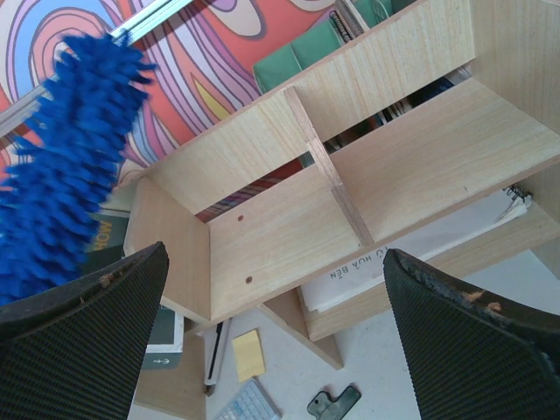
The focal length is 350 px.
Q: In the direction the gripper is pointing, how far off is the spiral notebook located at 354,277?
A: That'd be 137 mm.
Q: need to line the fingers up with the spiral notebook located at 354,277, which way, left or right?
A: Hmm, right.
